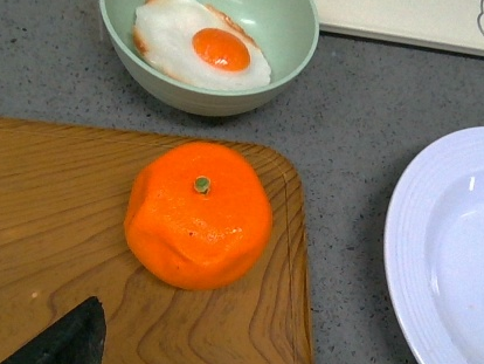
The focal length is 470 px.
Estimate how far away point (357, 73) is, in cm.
36.3
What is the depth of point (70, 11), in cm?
32.5
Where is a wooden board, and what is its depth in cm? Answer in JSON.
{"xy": [1, 212], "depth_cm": 24.7}
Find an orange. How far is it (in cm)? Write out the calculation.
Location: (199, 218)
Edges: (132, 250), (262, 185)
Apparent span = sqrt((262 - 132)**2 + (250 - 185)**2) = 145 px
Actual span ~ 7.0 cm
Distance = focal length * actual span / apparent span = 470 * 7.0 / 145 = 22.7 cm
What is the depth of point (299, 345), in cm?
25.5
